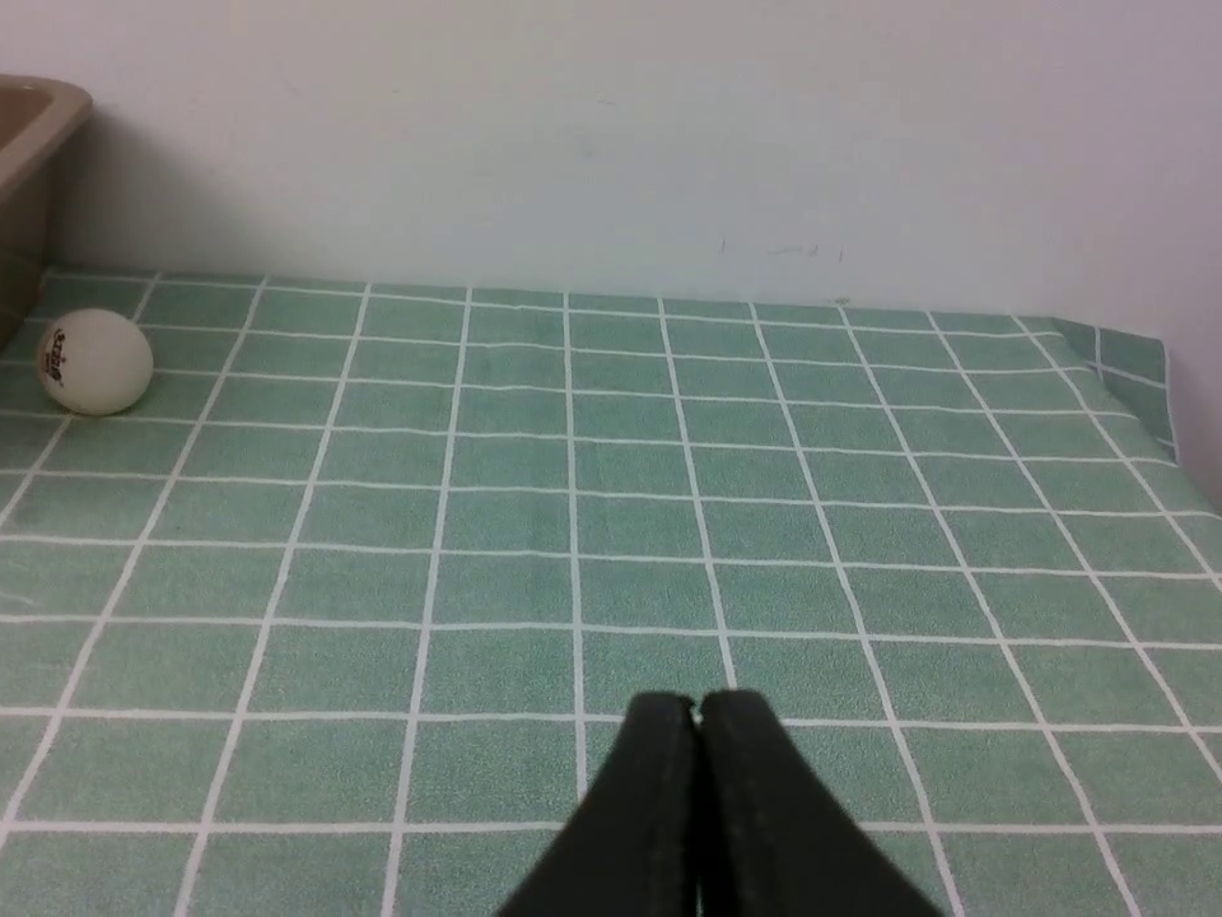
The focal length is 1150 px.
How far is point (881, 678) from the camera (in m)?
0.37
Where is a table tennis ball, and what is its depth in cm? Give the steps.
Position in the image: (94, 358)
Edge pixels: (94, 308), (94, 414)
Size in pixels = 414 - 308 = 106 px
Real size ≈ 4.0 cm
Distance from the camera = focal length * real size / size in pixels = 1150 * 4.0 / 106 = 43.4 cm
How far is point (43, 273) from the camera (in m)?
0.52
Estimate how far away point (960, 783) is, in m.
0.34
